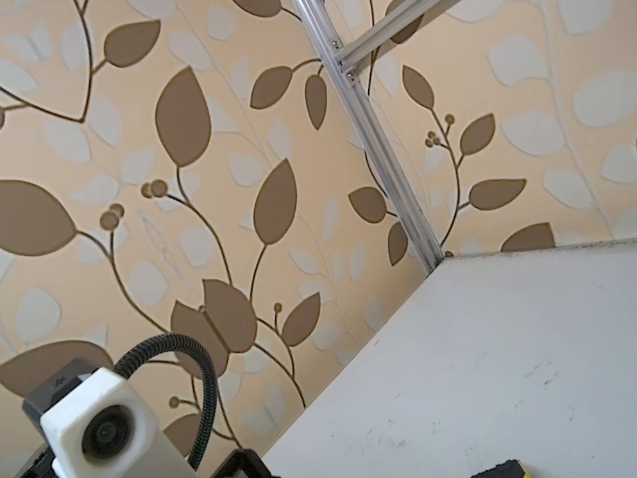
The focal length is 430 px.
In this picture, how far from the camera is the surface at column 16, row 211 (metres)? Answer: 0.547
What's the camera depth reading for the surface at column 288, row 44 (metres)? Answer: 0.842
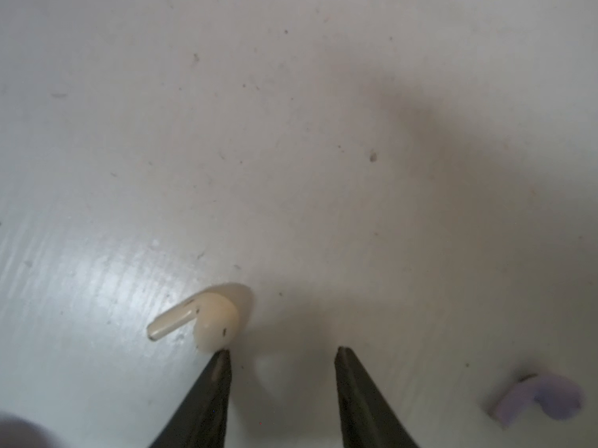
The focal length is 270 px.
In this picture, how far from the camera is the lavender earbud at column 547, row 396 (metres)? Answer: 0.112
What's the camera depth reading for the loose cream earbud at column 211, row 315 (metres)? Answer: 0.095
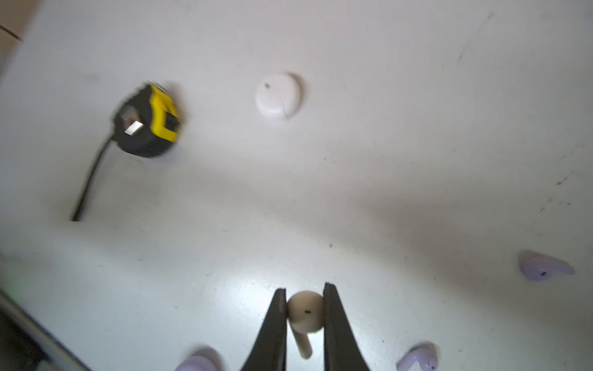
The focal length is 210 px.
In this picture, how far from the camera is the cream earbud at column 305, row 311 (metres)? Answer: 0.083
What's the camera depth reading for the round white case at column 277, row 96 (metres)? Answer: 0.219
